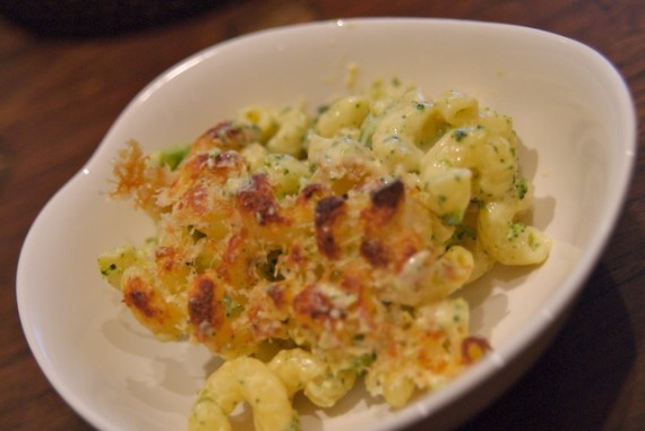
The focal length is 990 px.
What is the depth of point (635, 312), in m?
0.272
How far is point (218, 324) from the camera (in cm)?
26.9
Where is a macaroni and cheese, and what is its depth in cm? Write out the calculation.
Position in the image: (326, 244)
Endpoints: (126, 302), (530, 187)
Span in the image = sqrt((530 - 126)^2 + (302 - 187)^2) = 420 px
Real span: about 11.5 cm
Distance = focal length * real span / span in the image = 990 * 11.5 / 420 = 27.1 cm
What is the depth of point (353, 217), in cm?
25.7
